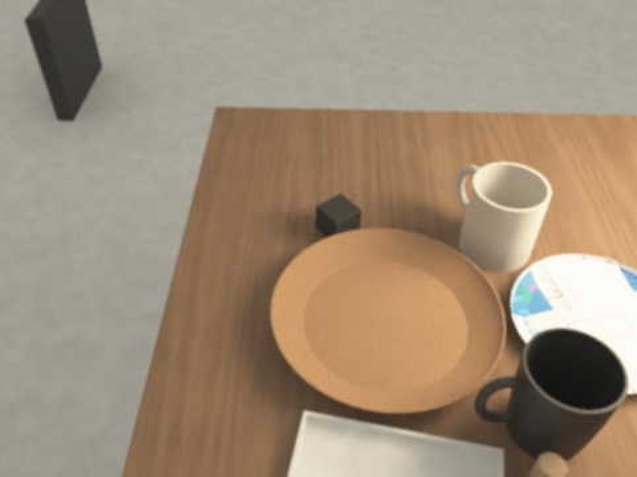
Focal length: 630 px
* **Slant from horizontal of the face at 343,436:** 0 degrees
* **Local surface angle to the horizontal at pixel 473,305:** 28 degrees
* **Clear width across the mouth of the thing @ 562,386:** 0.079 m
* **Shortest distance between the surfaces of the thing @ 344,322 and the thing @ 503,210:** 0.020 m
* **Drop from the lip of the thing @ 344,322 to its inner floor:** 0.020 m
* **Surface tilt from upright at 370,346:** 90 degrees
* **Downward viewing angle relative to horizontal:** 45 degrees
